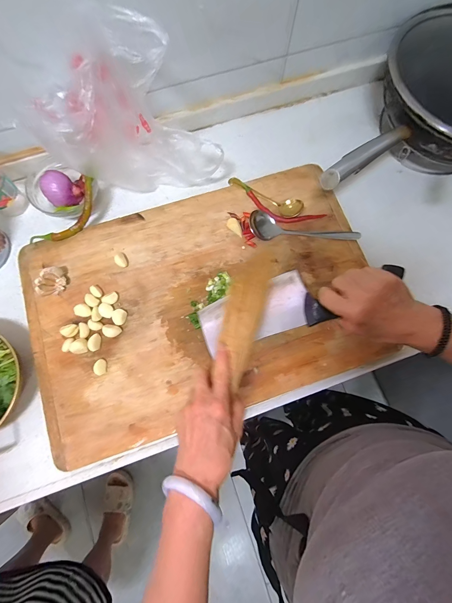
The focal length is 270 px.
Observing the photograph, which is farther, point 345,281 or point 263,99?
point 263,99

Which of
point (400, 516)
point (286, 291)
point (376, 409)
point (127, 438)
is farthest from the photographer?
point (376, 409)

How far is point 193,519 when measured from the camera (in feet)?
0.90

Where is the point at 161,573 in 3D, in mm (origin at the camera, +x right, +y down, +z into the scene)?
(-60, 252, 254)

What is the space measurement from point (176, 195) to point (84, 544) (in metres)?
1.34

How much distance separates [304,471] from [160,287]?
14.57 inches

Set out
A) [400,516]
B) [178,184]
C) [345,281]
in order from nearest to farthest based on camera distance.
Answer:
[400,516] → [345,281] → [178,184]

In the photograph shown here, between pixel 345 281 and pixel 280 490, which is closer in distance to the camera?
pixel 345 281

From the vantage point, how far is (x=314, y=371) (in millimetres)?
451

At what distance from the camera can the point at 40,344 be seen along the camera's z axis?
0.46 metres

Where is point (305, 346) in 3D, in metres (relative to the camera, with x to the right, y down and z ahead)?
(0.135, 0.077, 0.462)

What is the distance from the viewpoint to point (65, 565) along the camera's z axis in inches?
28.27

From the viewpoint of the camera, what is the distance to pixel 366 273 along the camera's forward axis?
33.0cm

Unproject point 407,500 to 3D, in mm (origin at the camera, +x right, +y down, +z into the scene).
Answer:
(147, 162, 222)

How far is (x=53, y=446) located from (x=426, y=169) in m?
0.85

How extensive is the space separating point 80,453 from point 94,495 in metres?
0.95

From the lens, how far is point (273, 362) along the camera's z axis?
45.5 cm

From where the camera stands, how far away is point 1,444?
434 mm

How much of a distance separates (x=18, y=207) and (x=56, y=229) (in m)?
0.10

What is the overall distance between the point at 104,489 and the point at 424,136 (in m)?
1.51

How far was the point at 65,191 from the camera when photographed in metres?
0.51

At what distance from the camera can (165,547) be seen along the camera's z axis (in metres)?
0.27

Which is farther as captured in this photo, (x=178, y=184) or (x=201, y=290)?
(x=178, y=184)
